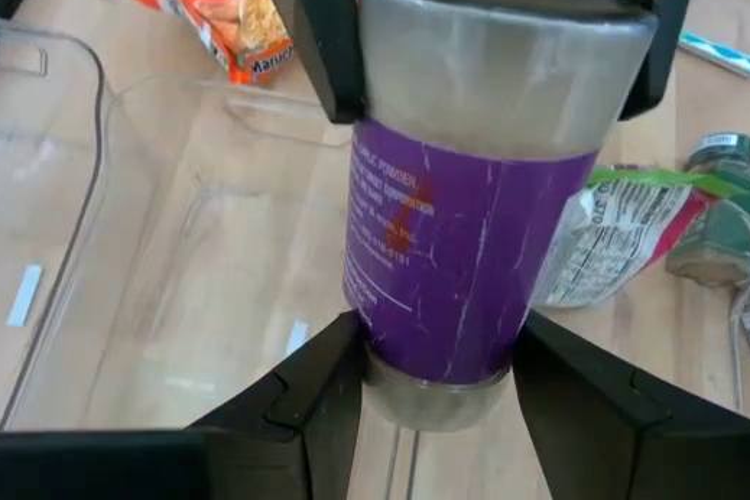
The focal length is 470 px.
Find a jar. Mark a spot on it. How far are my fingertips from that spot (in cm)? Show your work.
Where the fingertips would meet: pixel (432, 326), depth ≈ 11.0 cm
Jar: pixel (714, 253), depth ≈ 31.3 cm
Ahead = object depth − fingertip depth = 31.3 − 11.0 = 20.3 cm
Right of the fingertips ≈ 20.9 cm
Down from the fingertips ≈ -1.3 cm
Straight-line distance = √(ahead² + right² + down²) = √(20.3² + 20.9² + (-1.3)²) = 29.2 cm
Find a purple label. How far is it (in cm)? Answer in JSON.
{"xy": [454, 213], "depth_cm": 7.1}
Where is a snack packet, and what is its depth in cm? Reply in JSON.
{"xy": [227, 7], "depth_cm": 32.2}
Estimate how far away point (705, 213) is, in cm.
32.2
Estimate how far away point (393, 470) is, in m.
0.289
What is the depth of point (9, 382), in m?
0.280
